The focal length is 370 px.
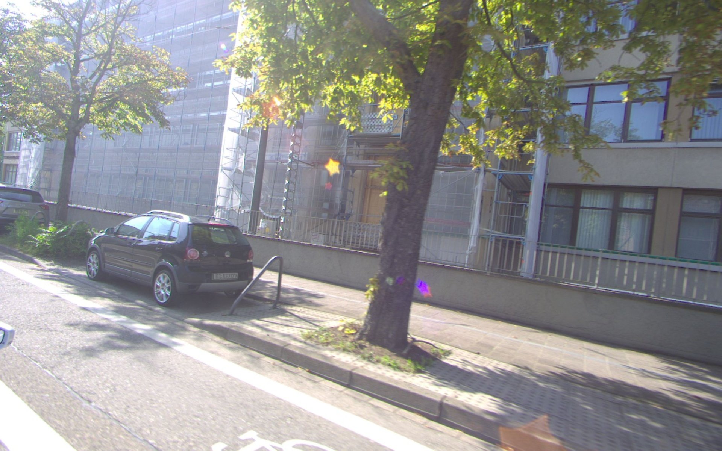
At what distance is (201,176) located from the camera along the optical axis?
2538 centimetres

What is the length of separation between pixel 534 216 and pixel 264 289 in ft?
31.1

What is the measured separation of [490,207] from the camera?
14.1m

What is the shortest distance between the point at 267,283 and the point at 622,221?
1399cm

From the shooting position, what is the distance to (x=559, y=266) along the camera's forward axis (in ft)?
50.1

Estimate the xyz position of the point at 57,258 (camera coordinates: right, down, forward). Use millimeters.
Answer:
(-7330, 515, 8924)

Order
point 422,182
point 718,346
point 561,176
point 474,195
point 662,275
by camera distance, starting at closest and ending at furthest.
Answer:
1. point 422,182
2. point 718,346
3. point 474,195
4. point 662,275
5. point 561,176

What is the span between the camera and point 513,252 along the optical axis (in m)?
16.3

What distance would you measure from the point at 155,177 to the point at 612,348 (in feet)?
99.3

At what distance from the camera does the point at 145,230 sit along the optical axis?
22.3ft

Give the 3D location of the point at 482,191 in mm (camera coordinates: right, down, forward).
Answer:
(4083, -1465, 12666)

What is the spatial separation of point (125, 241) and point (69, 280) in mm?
1638

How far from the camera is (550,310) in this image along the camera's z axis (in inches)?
293

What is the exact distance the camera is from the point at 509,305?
783 centimetres

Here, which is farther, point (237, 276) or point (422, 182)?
point (237, 276)

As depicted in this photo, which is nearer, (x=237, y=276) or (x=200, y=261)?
(x=200, y=261)

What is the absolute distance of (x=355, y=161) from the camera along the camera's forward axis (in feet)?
50.7

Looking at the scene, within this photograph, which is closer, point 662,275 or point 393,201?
point 393,201

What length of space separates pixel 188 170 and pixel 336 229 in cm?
1568

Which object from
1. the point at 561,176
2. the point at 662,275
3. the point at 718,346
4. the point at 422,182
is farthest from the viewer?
the point at 561,176

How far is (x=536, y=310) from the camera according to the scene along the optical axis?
7.56 m

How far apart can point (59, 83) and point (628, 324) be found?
1425 centimetres

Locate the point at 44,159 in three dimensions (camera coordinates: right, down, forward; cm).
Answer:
(-3203, -737, 3733)
